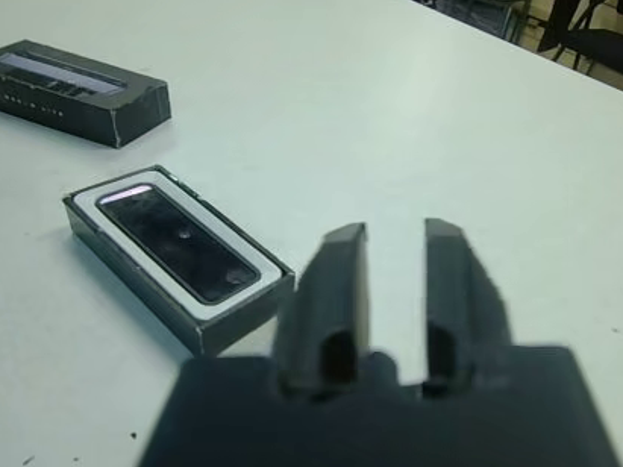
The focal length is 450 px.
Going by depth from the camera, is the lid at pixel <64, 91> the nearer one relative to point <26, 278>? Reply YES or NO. NO
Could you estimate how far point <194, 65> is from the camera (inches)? around 16.1 inches
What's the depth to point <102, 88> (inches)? around 12.0 inches
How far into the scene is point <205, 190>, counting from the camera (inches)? around 10.9 inches
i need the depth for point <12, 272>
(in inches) around 8.6 inches
